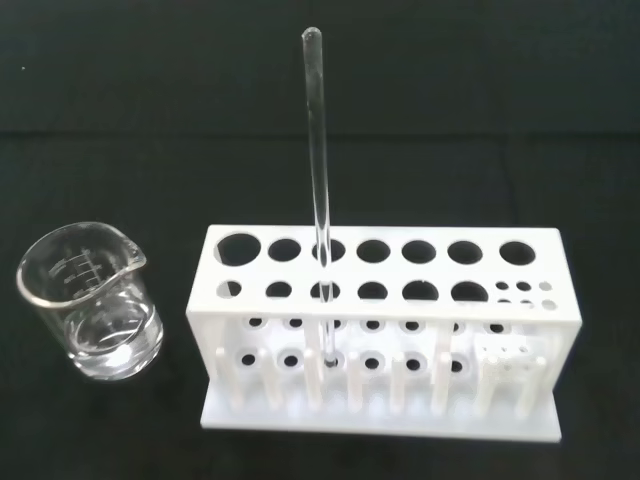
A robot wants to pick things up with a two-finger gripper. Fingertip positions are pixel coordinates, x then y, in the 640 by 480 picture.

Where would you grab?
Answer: [[327, 66], [351, 108]]

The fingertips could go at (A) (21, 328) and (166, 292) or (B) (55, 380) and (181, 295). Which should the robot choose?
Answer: A

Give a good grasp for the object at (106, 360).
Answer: [[22, 323], [155, 256]]

